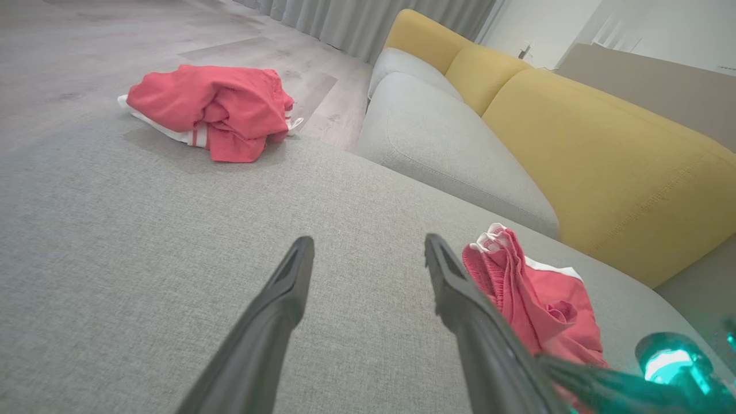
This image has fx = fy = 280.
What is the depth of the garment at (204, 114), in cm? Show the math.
Physical size ~ 8.1 cm
Endpoints: (203, 147), (207, 66)
Size in pixels = sqrt((207 - 203)**2 + (147 - 66)**2) = 81 px
Distance from the camera = focal length * physical size / size in pixels = 280 * 8.1 / 81 = 28.0 cm
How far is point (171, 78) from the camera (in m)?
0.281
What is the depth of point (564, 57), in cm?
159.3
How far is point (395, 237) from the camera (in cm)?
30.9
